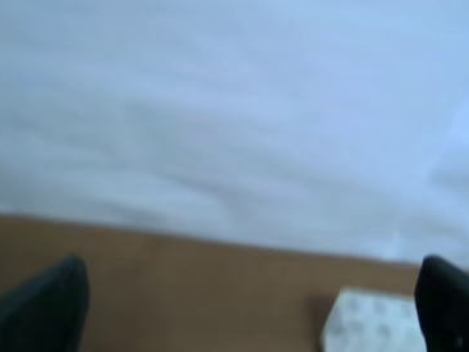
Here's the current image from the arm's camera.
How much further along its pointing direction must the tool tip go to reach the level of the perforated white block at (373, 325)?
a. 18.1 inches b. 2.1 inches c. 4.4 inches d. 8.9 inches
d. 8.9 inches
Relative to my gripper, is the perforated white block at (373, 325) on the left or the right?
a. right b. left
a. right
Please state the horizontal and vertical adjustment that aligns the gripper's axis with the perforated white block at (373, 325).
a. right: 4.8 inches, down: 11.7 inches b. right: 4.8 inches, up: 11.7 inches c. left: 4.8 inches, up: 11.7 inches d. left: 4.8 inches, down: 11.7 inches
a. right: 4.8 inches, down: 11.7 inches
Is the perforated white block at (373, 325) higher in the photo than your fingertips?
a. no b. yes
a. no
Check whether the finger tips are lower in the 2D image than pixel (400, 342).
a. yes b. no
b. no
